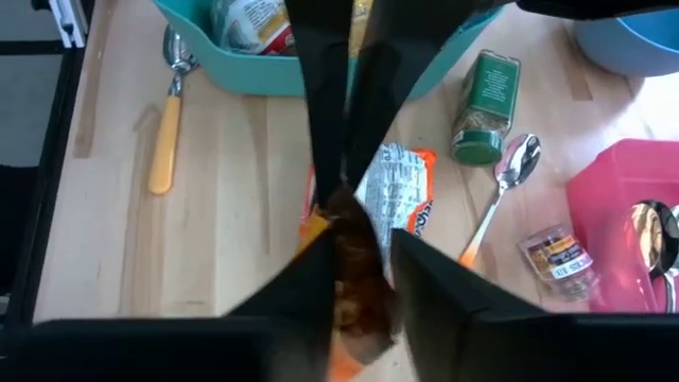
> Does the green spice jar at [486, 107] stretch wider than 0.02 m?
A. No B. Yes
B
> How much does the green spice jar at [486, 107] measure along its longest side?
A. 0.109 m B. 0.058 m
A
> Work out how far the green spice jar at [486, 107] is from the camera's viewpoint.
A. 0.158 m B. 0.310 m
B
